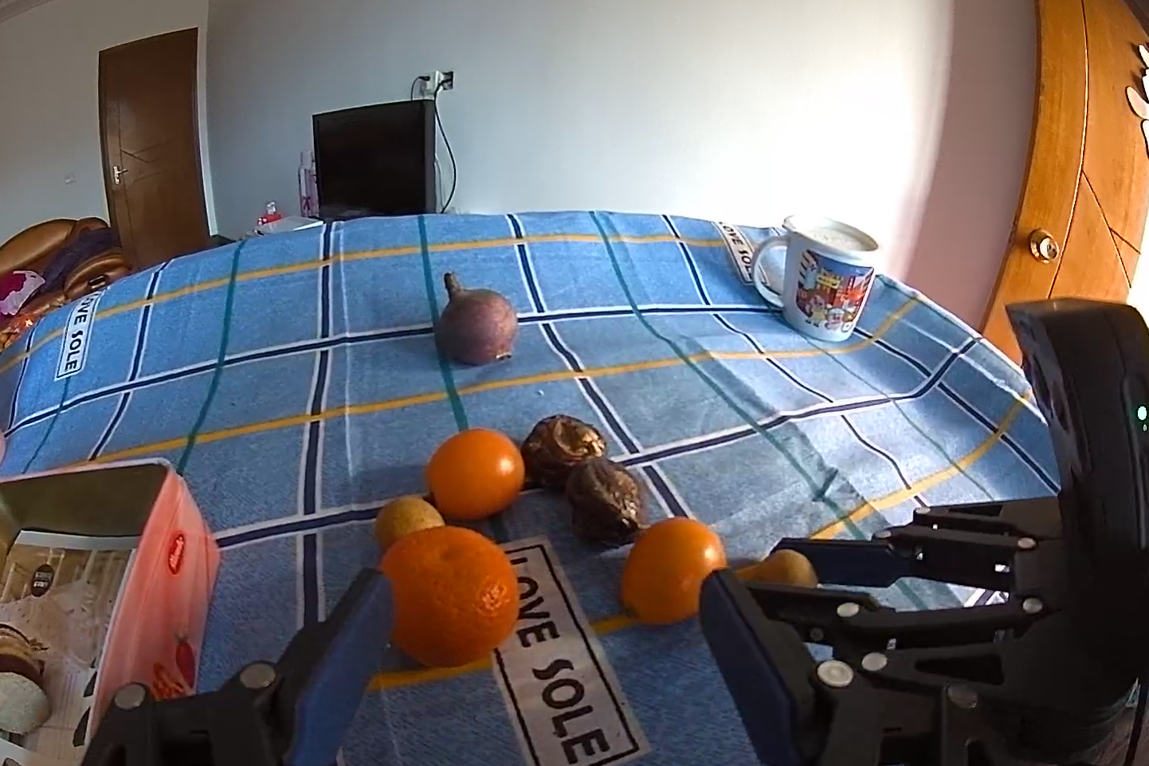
> If you packed items into a bag while scanning the picture left to right, would the printed mug go in after the large orange seen at 450,595?
(1) no
(2) yes
2
> If a zoomed-in crop is centered on the printed mug and I want it on the purple fruit seen at 474,324 instead, which way do I slide the crop, right or left?
(1) right
(2) left
2
> First claim: the purple fruit seen at 474,324 is nearer the camera than the large orange seen at 450,595. Second claim: the large orange seen at 450,595 is nearer the camera than the purple fruit seen at 474,324. Which is false, the second claim or the first claim?
(1) the first claim
(2) the second claim
1
> If someone said the large orange seen at 450,595 is farther from the camera than the purple fruit seen at 474,324, would they be right or wrong?
(1) right
(2) wrong
2
